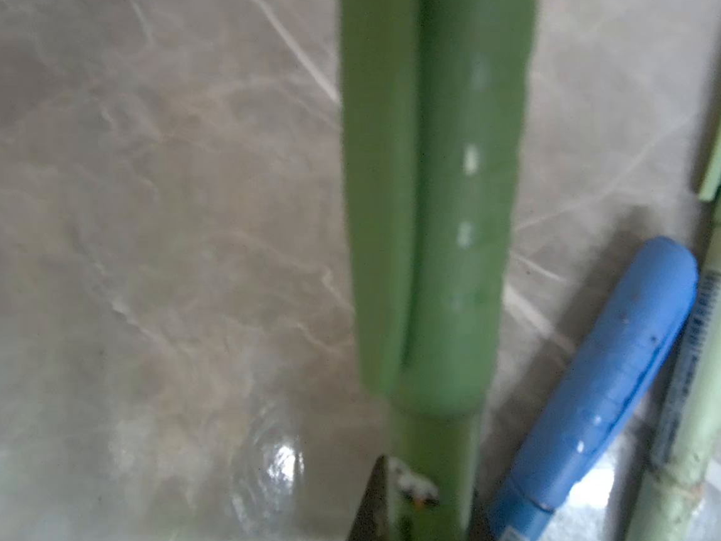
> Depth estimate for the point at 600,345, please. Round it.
The depth is 3 in.
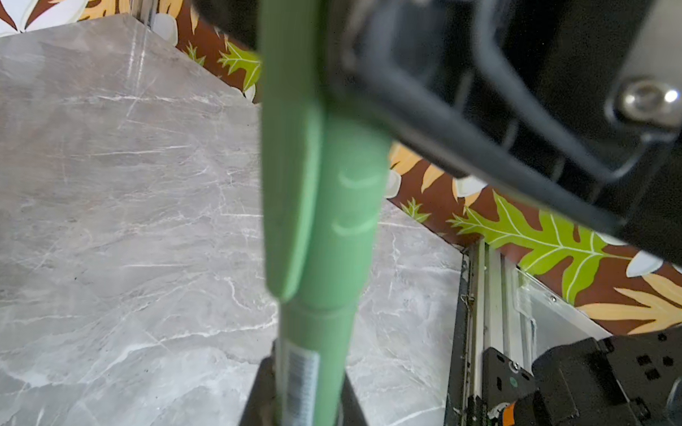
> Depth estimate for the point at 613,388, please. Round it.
The depth is 14 in.
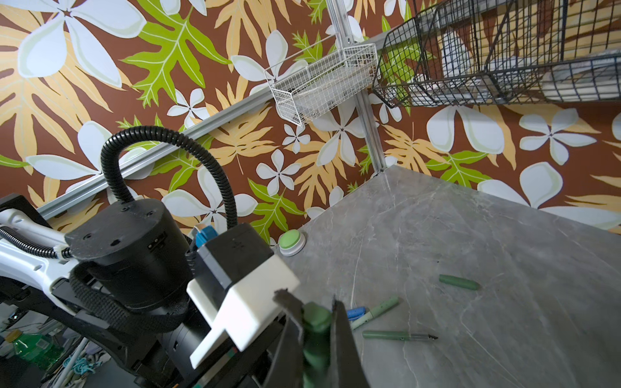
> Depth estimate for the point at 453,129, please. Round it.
The depth is 21 in.
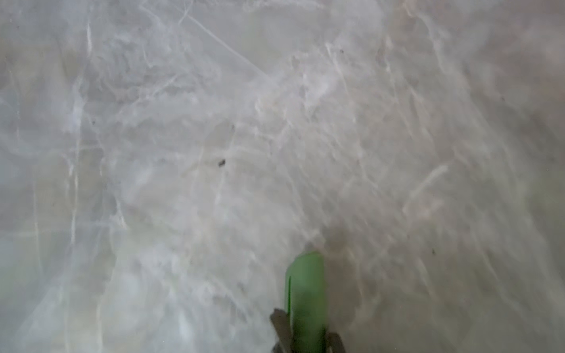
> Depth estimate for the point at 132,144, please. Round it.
The depth is 6 in.
